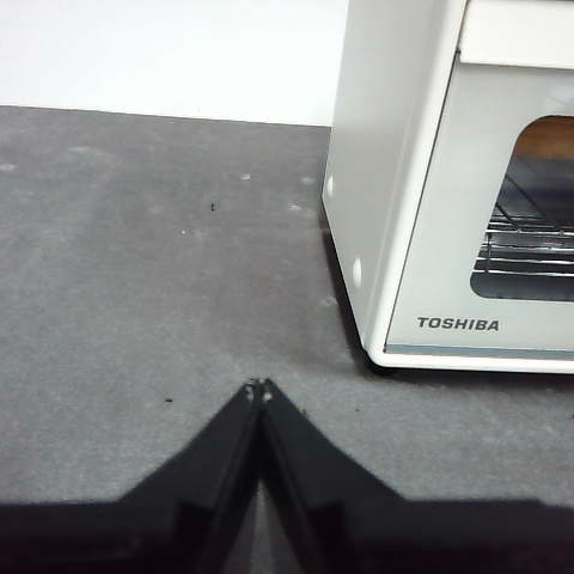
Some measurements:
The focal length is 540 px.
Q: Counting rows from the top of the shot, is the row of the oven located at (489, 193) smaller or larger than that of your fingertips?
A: smaller
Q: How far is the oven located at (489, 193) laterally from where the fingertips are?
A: right: 9.6 cm
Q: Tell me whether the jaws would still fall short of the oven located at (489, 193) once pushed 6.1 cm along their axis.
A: yes
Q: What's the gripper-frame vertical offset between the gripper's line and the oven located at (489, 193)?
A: up: 2.8 cm
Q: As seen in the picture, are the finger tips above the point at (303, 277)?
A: no
